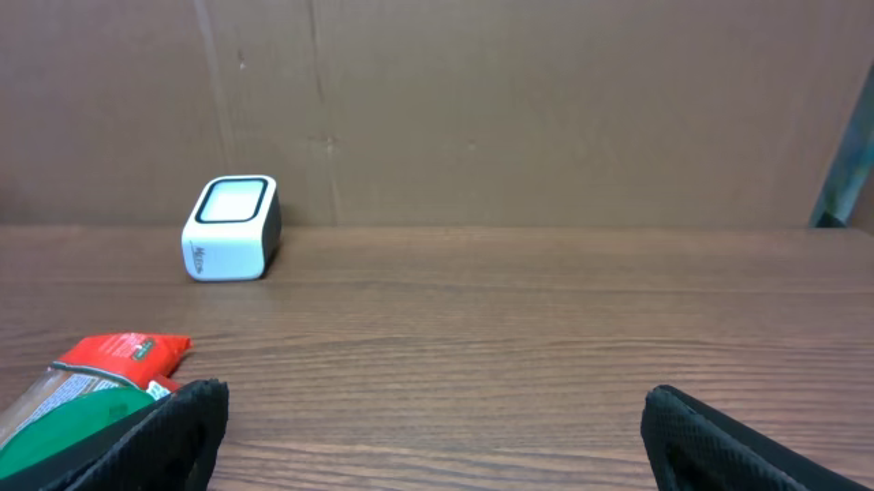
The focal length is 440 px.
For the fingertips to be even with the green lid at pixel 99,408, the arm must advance 9.8 cm.
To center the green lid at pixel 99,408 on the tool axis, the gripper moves 17.4 cm to the left and 10.1 cm down.
